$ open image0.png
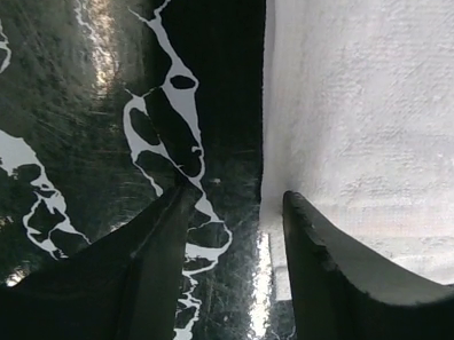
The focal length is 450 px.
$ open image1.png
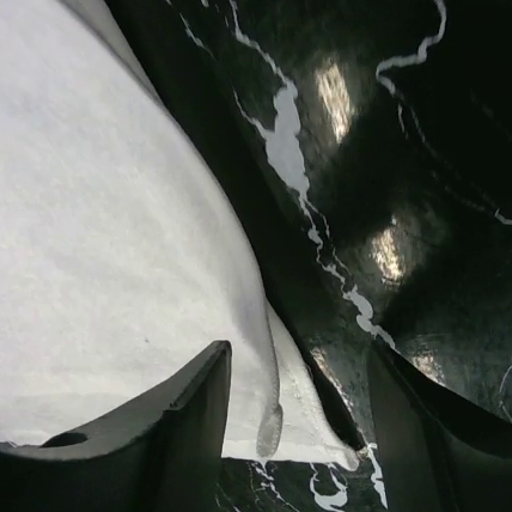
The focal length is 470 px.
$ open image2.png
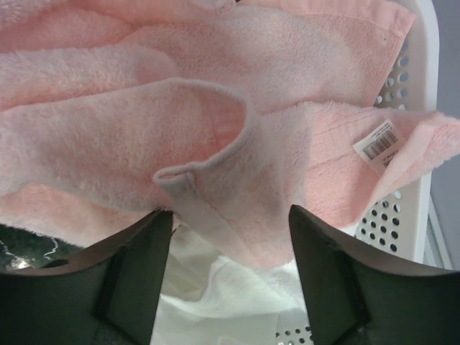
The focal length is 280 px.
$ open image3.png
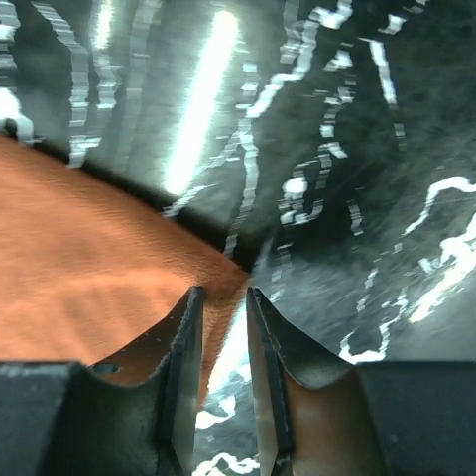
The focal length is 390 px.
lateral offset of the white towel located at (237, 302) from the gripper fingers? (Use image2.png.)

0.006 meters to the right

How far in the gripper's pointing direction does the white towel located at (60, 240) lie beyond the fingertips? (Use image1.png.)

0.050 meters

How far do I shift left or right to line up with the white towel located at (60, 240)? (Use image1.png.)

0.092 meters to the left

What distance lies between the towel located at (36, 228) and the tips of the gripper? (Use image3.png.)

0.103 meters

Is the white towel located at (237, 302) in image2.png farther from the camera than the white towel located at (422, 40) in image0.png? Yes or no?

Yes

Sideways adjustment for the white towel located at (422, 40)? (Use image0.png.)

0.055 meters to the right

